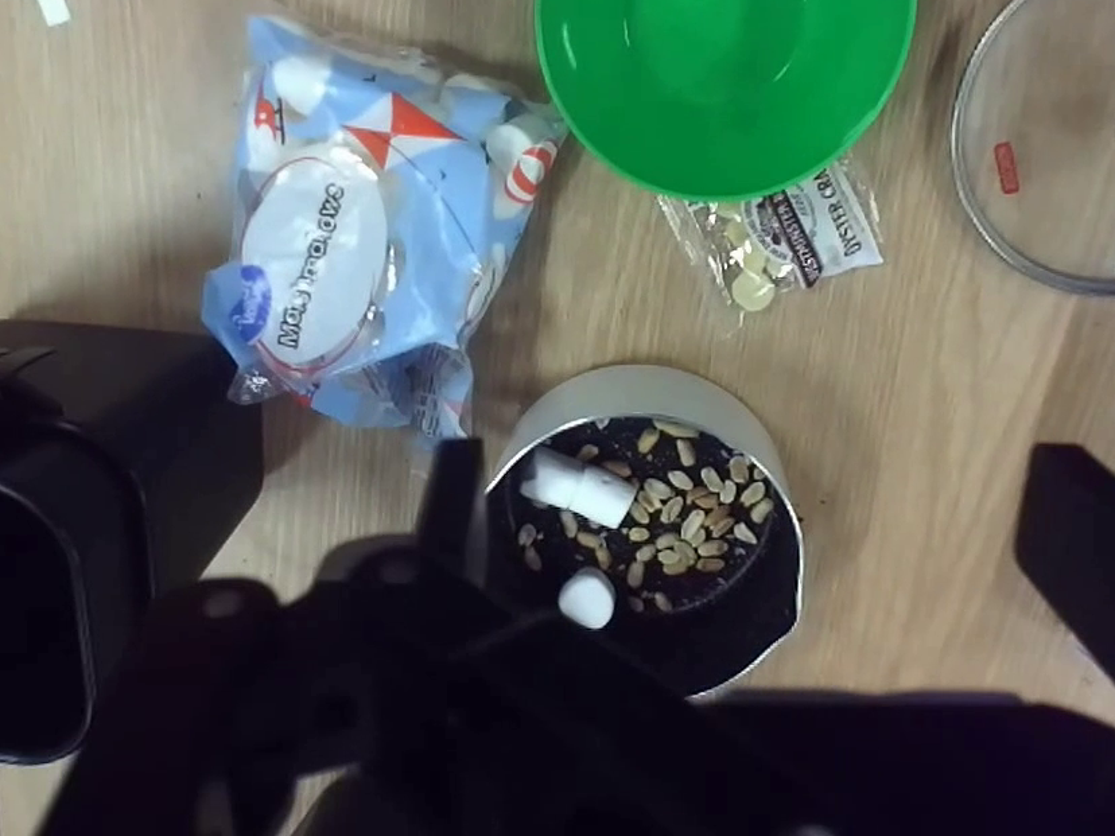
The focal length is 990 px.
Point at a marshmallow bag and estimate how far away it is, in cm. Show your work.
Location: (393, 151)
Edges: (328, 415), (414, 51)
Size in the image = √((414 − 328)² + (415 − 51)²) = 374 px
Real size ≈ 18.0 cm
Distance = focal length × real size / size in the image = 990 × 18.0 / 374 = 47.6 cm
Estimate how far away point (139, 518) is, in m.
0.41
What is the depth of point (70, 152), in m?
0.53
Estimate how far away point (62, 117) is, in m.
0.53
